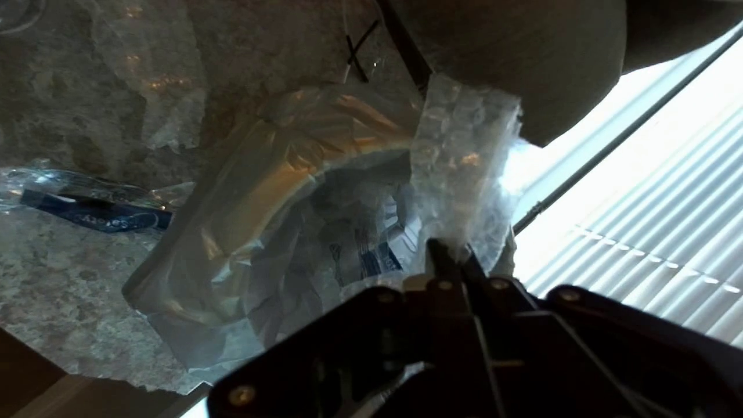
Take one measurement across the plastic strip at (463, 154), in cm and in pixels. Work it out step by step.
True span ≈ 6.3 cm
Edges: (455, 248), (470, 87)
Apparent span = √((470 − 455)² + (248 − 87)²) = 162 px
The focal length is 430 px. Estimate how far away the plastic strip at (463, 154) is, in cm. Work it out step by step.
Depth = focal length × true span / apparent span = 430 × 6.3 / 162 = 16.7 cm
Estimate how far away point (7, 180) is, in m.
0.373
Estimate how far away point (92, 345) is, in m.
0.485
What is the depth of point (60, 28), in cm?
39.3
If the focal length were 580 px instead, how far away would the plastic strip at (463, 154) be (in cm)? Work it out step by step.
Depth = focal length × true span / apparent span = 580 × 6.3 / 162 = 22.6 cm
